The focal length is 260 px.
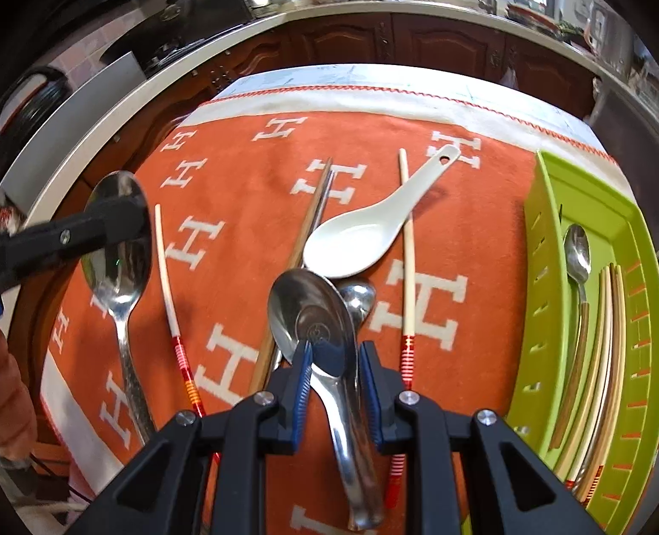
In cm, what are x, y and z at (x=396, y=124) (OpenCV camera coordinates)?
(6.3, -13.8, 21.7)

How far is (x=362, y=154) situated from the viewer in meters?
0.200

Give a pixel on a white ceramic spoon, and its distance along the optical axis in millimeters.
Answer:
[355, 239], 150 millimeters

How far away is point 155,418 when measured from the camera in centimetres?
12.2

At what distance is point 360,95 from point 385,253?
0.222m

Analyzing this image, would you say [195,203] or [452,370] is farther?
[195,203]

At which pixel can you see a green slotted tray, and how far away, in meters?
(546, 252), 0.103 meters

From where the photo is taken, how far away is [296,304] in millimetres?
130

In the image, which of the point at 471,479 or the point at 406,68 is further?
the point at 406,68

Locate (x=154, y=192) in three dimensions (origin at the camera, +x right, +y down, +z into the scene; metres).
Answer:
(-0.198, -0.088, 0.239)

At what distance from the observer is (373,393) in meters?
0.082

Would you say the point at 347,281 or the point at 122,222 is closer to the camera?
the point at 122,222

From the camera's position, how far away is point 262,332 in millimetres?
141

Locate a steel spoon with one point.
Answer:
(312, 320)

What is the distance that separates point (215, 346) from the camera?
0.141m

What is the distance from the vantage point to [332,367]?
0.118 metres

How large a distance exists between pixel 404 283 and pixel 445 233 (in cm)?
4.6

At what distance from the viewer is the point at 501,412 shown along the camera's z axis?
0.318ft

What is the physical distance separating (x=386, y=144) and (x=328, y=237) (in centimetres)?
11.3

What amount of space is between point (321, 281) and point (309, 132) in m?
0.173
